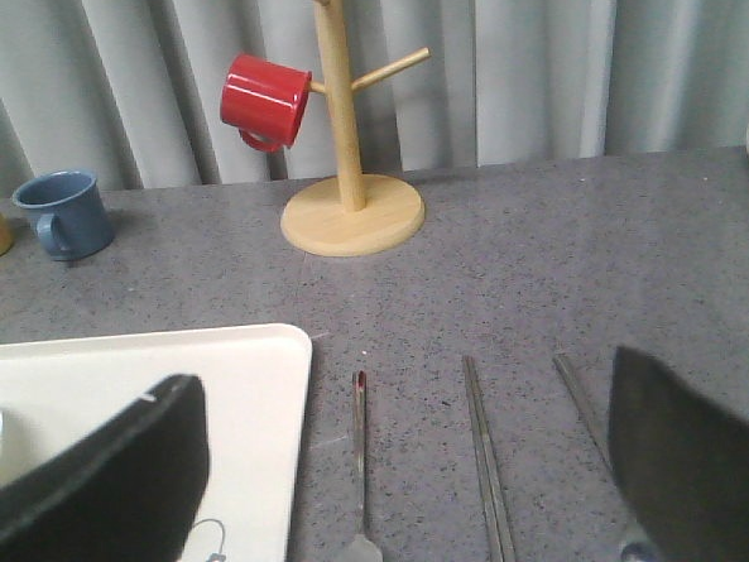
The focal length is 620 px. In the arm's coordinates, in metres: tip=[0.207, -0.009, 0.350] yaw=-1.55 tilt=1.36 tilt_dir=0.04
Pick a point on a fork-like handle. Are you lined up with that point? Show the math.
Fork-like handle: at (358, 375)
Spot straight below the gripper: below the picture
Offset right in the picture ≈ -0.064 m
Offset up in the picture ≈ 0.251 m
Picture right, in the arm's axes = (cos(yaw), sin(yaw)) = (cos(-1.55), sin(-1.55)) = (0.021, -1.000)
Picture up, in the arm's axes = (-sin(yaw), cos(yaw)) = (1.000, 0.021)
Move = offset right × picture right + offset up × picture up = -0.064 × (0.021, -1.000) + 0.251 × (1.000, 0.021) = (0.250, 0.069) m
Target = tip + move = (0.207, -0.009) + (0.250, 0.069) = (0.457, 0.060) m
Length of the move = √(0.250² + 0.069²) = 0.259 m
Lined up (within 0.02 m)? 0.259 ≥ 0.02, so no
